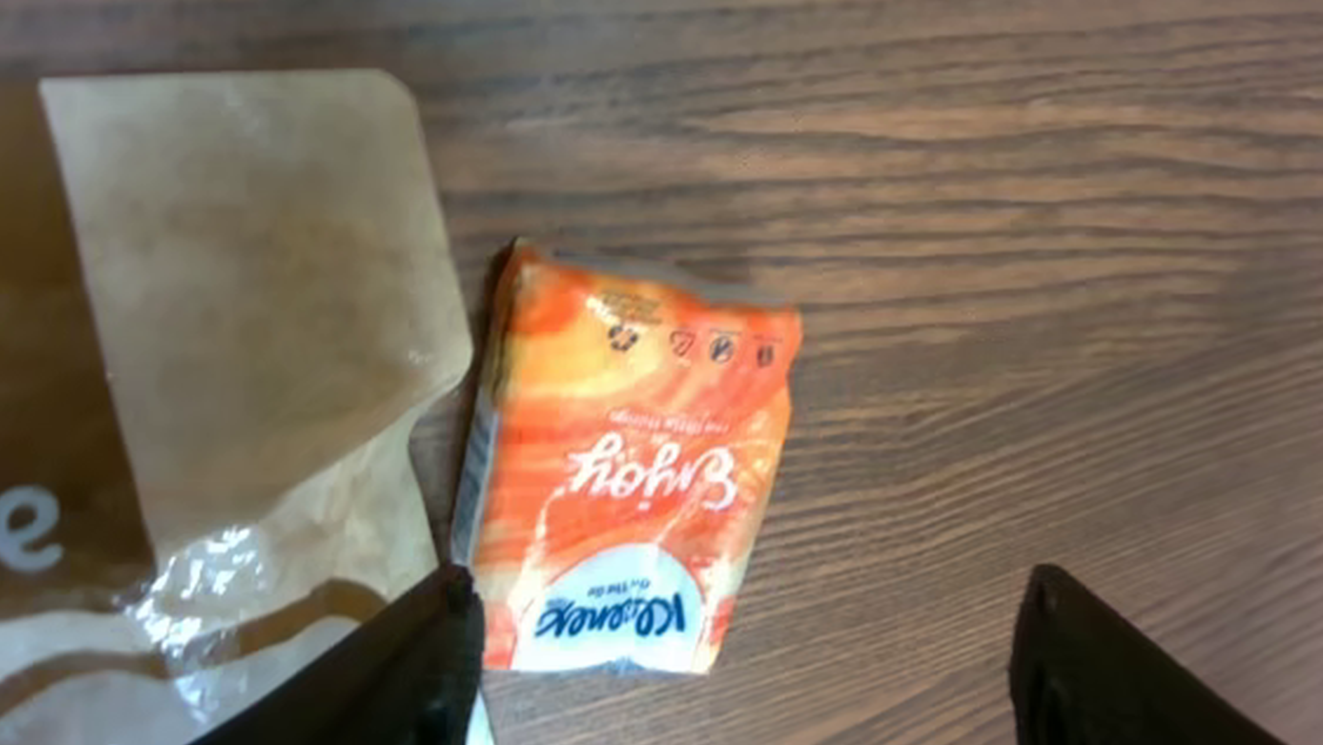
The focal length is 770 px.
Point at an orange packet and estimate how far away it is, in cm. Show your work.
Location: (628, 431)
Edge pixels: (584, 666), (659, 267)
Size in pixels = sqrt((659 - 584)**2 + (666 - 267)**2) = 406 px
Actual size ~ 7.8 cm
Depth = focal length * actual size / size in pixels = 770 * 7.8 / 406 = 14.8 cm
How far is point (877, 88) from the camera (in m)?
0.162
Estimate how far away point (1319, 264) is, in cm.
24.3
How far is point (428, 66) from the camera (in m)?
0.127
